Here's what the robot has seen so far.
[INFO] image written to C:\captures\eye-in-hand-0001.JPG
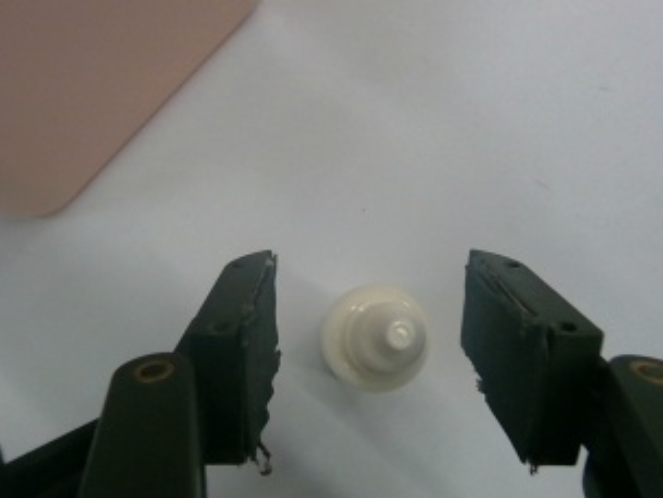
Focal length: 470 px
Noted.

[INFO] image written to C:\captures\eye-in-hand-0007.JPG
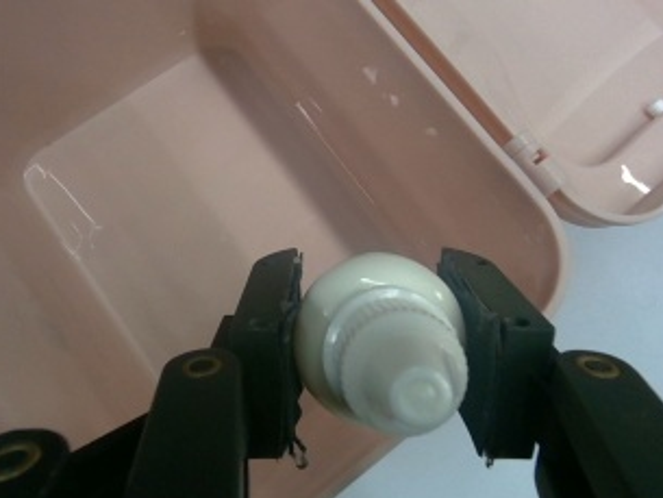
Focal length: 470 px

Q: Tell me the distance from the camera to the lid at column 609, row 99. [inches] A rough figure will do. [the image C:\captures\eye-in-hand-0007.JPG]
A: 7 inches
